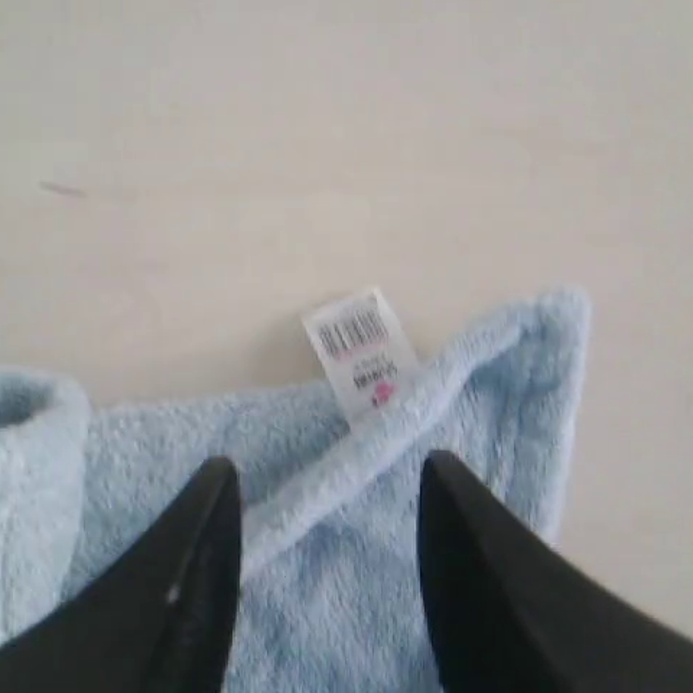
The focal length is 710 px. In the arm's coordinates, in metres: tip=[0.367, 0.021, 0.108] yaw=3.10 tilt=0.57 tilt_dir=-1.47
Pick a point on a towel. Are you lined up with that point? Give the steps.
Towel: at (331, 579)
Where the gripper would land: (350, 487)
Gap right in the picture: about -0.006 m
Gap up in the picture: about -0.027 m
Picture right, in the arm's axes = (cos(yaw), sin(yaw)) = (cos(3.10), sin(3.10)) = (-0.999, 0.042)
Picture up, in the arm's axes = (-sin(yaw), cos(yaw)) = (-0.042, -0.999)
Move = gap right * picture right + gap up * picture up = -0.006 * (-0.999, 0.042) + (-0.027) * (-0.042, -0.999) = (0.007, 0.027) m
Target = tip + move = (0.367, 0.021) + (0.007, 0.027) = (0.374, 0.048) m
Distance to move = sqrt(0.007^2 + 0.027^2) = 0.028 m
Lined up (within 0.02 m)? 0.028 >= 0.02, so no
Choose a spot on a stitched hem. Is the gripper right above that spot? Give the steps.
Stitched hem: at (446, 378)
Where the gripper would land: (350, 487)
Gap right in the picture: about 0.031 m
Gap up in the picture: about 0.034 m
Picture right, in the arm's axes = (cos(yaw), sin(yaw)) = (cos(3.10), sin(3.10)) = (-0.999, 0.042)
Picture up, in the arm's axes = (-sin(yaw), cos(yaw)) = (-0.042, -0.999)
Move = gap right * picture right + gap up * picture up = 0.031 * (-0.999, 0.042) + 0.034 * (-0.042, -0.999) = (-0.032, -0.033) m
Target = tip + move = (0.367, 0.021) + (-0.032, -0.033) = (0.335, -0.012) m
Distance to move = sqrt((-0.032)^2 + (-0.033)^2) = 0.046 m
Lined up (within 0.02 m)? 0.046 >= 0.02, so no
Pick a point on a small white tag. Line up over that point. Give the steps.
Small white tag: at (360, 351)
Where the gripper would land: (350, 487)
Gap right in the picture: about 0.003 m
Gap up in the picture: about 0.043 m
Picture right, in the arm's axes = (cos(yaw), sin(yaw)) = (cos(3.10), sin(3.10)) = (-0.999, 0.042)
Picture up, in the arm's axes = (-sin(yaw), cos(yaw)) = (-0.042, -0.999)
Move = gap right * picture right + gap up * picture up = 0.003 * (-0.999, 0.042) + 0.043 * (-0.042, -0.999) = (-0.005, -0.043) m
Target = tip + move = (0.367, 0.021) + (-0.005, -0.043) = (0.362, -0.022) m
Distance to move = sqrt((-0.005)^2 + (-0.043)^2) = 0.043 m
Already lined up (within 0.02 m)? 0.043 >= 0.02, so no
